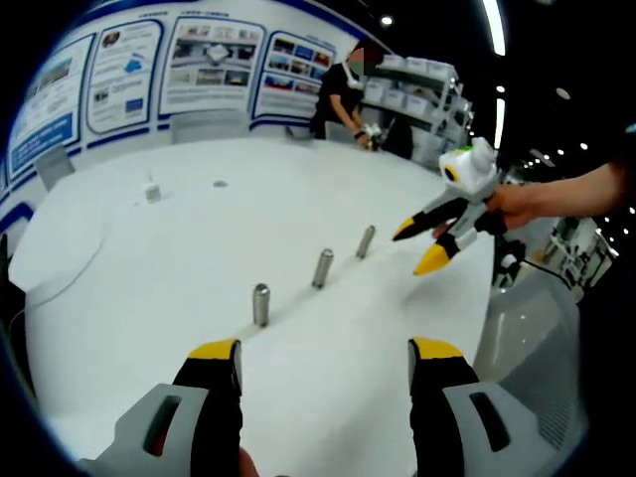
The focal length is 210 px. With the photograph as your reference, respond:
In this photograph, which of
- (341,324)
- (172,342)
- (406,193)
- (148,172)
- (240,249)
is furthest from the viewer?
(406,193)

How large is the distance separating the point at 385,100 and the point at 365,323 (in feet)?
9.354

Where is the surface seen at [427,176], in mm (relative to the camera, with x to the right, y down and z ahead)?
(721, -453, 1250)

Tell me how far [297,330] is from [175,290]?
15.5cm

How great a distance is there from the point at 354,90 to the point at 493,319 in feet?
5.032

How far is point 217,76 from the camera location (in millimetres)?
1339

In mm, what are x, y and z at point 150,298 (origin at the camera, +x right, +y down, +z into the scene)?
(-203, 66, 184)

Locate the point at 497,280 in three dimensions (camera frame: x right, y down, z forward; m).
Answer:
(0.899, 0.191, 0.788)

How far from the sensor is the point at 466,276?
1.208ft

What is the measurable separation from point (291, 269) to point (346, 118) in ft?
4.326

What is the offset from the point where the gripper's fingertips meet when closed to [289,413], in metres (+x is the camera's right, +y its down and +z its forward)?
(-0.031, 0.090, 0.022)

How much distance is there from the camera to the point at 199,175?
0.476m

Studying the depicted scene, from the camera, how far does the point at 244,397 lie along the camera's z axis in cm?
14.0

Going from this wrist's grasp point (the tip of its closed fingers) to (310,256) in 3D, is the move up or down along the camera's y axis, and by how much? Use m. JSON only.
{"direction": "up", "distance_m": 0.038}

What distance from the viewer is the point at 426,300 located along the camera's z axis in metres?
0.290

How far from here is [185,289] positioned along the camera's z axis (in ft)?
0.698

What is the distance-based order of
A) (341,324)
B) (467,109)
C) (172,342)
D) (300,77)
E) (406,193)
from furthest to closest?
(467,109) → (300,77) → (406,193) → (341,324) → (172,342)

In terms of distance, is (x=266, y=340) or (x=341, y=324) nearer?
(x=266, y=340)

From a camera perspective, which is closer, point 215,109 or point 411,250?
point 411,250

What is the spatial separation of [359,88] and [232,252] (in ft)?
4.827

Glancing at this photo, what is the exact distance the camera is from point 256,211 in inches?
15.35

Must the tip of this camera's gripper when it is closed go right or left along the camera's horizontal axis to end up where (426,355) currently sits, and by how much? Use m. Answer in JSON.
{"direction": "right", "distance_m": 0.046}

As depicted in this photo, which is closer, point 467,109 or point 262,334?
point 262,334

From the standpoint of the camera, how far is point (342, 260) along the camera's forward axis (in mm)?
327

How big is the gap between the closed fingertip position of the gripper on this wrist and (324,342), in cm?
10.3

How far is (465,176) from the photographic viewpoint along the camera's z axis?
0.212 meters

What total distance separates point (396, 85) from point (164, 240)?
13.936 ft
